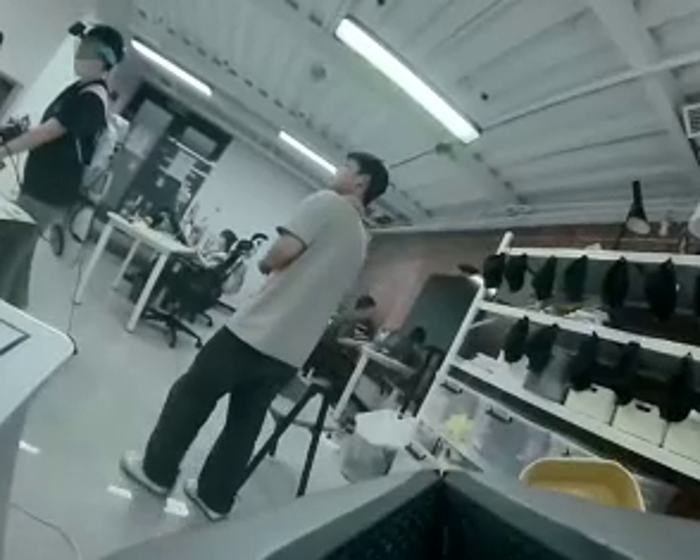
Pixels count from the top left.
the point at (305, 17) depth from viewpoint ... 272 cm.
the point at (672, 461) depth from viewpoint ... 87 cm.
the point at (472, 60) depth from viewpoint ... 228 cm.
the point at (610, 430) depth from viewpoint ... 116 cm.
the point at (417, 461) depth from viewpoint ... 195 cm.
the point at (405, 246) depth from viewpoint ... 543 cm.
